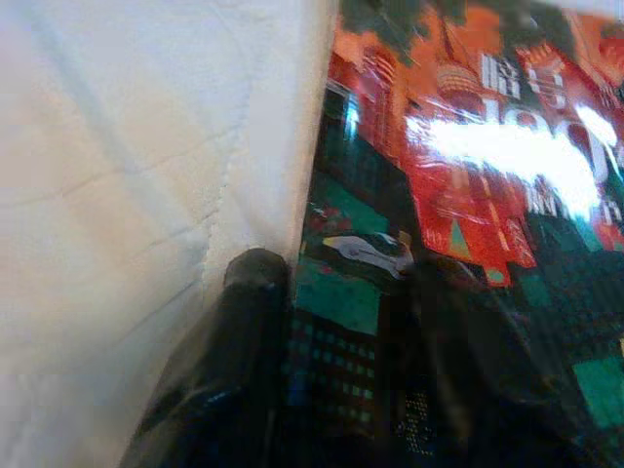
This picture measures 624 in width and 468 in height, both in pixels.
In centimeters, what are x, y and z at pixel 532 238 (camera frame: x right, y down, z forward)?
(6.1, 0.0, 11.3)

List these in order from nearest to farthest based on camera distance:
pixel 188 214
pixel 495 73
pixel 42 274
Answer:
pixel 42 274 → pixel 188 214 → pixel 495 73

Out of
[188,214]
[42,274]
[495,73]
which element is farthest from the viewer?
[495,73]

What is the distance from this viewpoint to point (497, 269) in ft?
0.344

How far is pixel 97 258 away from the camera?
9.0cm

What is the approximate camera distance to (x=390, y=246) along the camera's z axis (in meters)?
0.104

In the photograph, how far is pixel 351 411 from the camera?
0.080m

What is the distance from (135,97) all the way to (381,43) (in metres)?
0.078

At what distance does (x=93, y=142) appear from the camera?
9.4 centimetres

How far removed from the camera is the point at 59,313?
0.079 metres

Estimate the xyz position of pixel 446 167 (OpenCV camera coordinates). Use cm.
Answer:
(3.7, -2.0, 11.4)

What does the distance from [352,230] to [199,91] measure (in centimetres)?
6.1

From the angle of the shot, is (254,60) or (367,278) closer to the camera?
(367,278)

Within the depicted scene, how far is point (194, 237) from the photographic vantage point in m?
0.100

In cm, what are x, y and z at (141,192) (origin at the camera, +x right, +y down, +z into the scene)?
(-4.5, -1.1, 10.0)

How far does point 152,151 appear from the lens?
4.12 inches

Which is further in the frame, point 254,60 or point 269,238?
point 254,60

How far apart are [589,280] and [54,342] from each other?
0.134 meters

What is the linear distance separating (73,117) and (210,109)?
1.37 inches

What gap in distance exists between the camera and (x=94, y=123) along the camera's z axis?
0.317 ft

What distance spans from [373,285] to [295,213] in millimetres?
27

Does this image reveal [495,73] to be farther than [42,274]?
Yes

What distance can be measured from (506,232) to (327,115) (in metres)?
0.061
